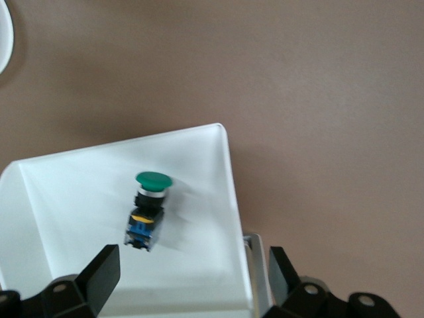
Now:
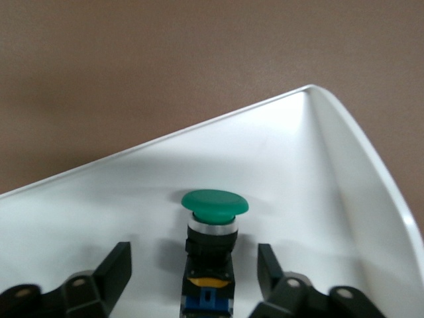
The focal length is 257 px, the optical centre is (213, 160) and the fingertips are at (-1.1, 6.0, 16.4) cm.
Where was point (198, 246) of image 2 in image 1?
[138, 201]
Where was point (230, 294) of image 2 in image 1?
[152, 228]
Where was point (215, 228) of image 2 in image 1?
[151, 193]
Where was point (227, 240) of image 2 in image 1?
[157, 200]
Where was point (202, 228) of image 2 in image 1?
[144, 192]
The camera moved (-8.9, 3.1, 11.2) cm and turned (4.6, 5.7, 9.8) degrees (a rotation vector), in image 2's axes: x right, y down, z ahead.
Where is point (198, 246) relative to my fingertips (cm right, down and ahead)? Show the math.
In image 1: (138, 201)
Lens distortion: small
Without the rotation = (138, 201) rotated by (-4.6, -5.7, -9.8) degrees = (118, 239)
Parallax in x = 118 - 198 = -80 px
Pixels from centre = 118 - 213 = -95 px
Depth = (focal length × move right - pixels from centre × move ahead) / parallax = (257 × (-8.9) - (-95) × 11.2) / (-80) = (-2287.3 - (-1064)) / (-80) = -1223.3 / (-80) = 15.3 cm
Right of the camera = (x - centre x) × depth / focal length = (198 - 213) × 15.3 / 257 = -0.9 cm
Down from the camera = (y - centre y) × depth / focal length = (246 - 160) × 15.3 / 257 = 5.1 cm
Offset = (right, down, depth) - fingertips = (-0.9, 5.1, 15.3) - (-1.1, 6.0, 16.4) = (0.2, -0.9, -1.1) cm
Between the fingers? yes
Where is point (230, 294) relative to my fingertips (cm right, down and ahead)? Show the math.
In image 1: (152, 228)
Lens distortion: small
Without the rotation = (152, 228) rotated by (-4.6, -5.7, -9.8) degrees = (137, 265)
Parallax in x = 137 - 230 = -93 px
Pixels from centre = 137 - 213 = -76 px
Depth = (focal length × move right - pixels from centre × move ahead) / parallax = (257 × (-8.9) - (-76) × 11.2) / (-93) = (-2287.3 - (-851.2)) / (-93) = -1436.1 / (-93) = 15.4 cm
Right of the camera = (x - centre x) × depth / focal length = (230 - 213) × 15.4 / 257 = 1.0 cm
Down from the camera = (y - centre y) × depth / focal length = (294 - 160) × 15.4 / 257 = 8.0 cm
Offset = (right, down, depth) - fingertips = (1.0, 8.0, 15.4) - (-1.1, 6.0, 16.4) = (2.1, 2.0, -1.0) cm
Between the fingers? no
